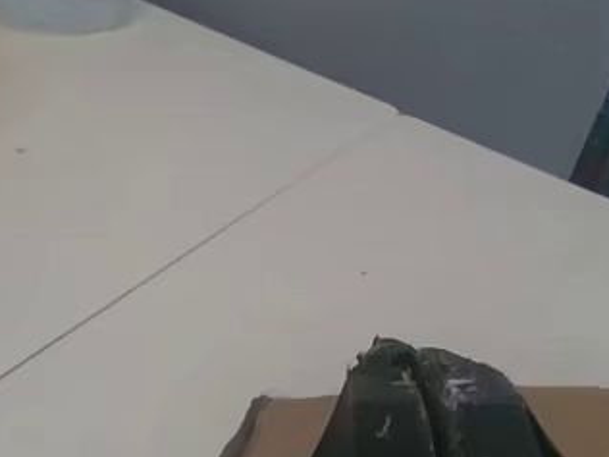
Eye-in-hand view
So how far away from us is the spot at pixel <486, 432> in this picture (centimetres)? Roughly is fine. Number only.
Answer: 7
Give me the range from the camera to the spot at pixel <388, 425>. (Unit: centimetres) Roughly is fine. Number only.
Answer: 7
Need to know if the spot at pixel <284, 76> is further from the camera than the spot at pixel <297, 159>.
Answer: yes
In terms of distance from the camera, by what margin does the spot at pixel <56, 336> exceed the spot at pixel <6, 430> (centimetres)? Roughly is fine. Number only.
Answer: 6
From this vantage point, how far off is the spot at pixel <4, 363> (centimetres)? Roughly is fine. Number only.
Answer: 35
